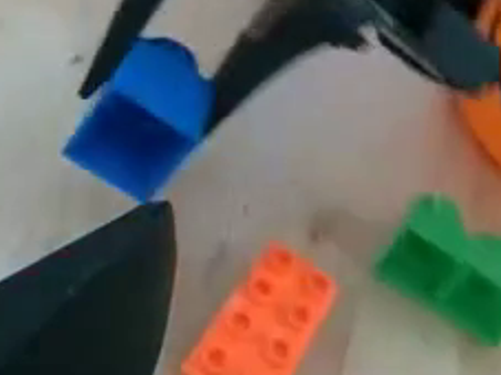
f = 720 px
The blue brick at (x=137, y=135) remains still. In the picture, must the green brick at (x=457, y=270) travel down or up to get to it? up
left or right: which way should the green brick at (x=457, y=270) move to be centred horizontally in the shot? left
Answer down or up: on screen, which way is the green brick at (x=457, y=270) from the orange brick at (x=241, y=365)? up
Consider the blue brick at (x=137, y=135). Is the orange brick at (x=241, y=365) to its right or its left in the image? right
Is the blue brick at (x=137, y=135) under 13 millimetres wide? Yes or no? no
